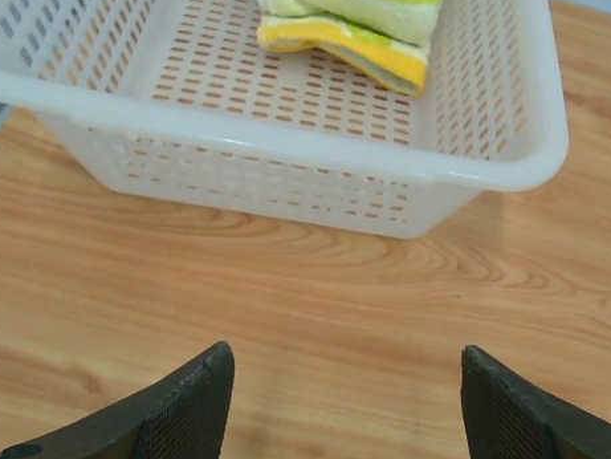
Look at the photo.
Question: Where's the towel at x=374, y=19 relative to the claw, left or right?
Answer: Right

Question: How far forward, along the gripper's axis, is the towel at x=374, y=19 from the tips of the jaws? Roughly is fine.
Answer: 28 centimetres

